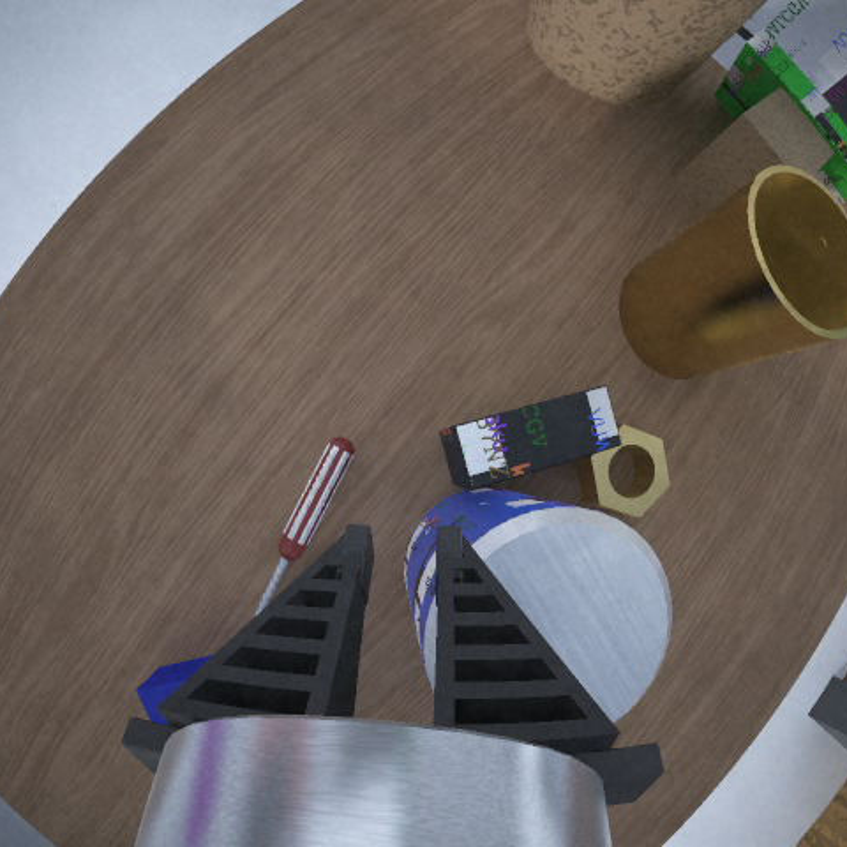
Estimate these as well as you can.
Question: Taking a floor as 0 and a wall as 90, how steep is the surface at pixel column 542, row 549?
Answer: 0°

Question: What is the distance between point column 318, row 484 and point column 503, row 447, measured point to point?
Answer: 8.2 cm

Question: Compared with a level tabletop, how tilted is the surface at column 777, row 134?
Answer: 0°

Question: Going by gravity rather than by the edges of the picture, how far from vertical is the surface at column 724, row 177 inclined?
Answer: 0°

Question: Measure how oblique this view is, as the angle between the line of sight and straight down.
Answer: 6°

